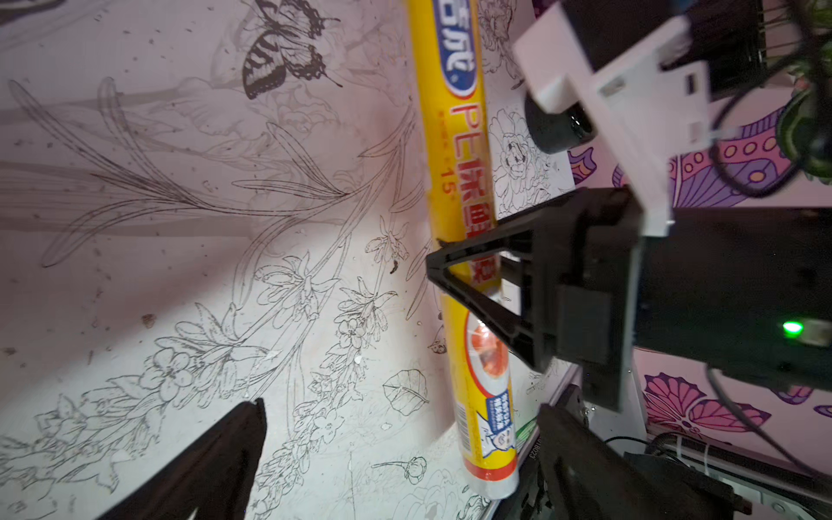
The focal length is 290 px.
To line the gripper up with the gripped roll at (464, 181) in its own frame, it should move 32 millimeters to the right and 51 millimeters up.
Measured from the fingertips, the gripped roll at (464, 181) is 109 millimeters away.
